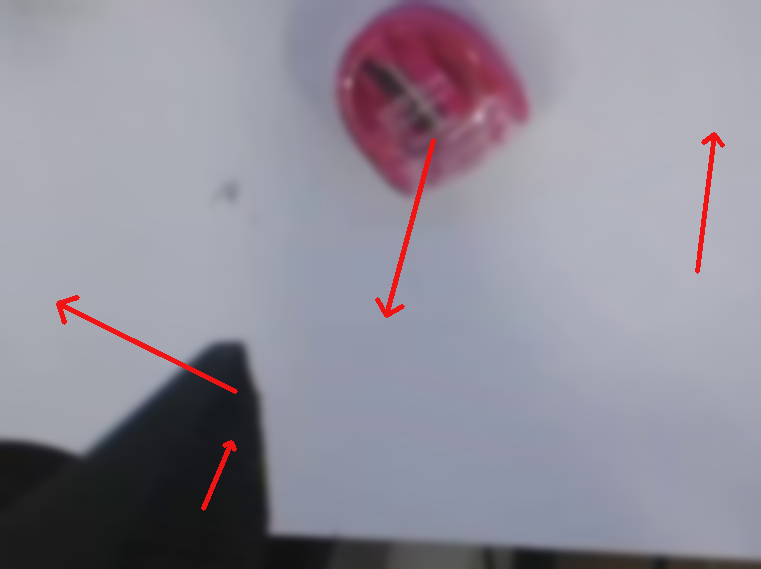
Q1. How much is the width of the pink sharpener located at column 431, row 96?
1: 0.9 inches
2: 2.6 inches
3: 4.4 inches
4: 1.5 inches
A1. 4

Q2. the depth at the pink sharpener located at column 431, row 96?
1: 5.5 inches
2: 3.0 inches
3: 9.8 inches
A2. 3

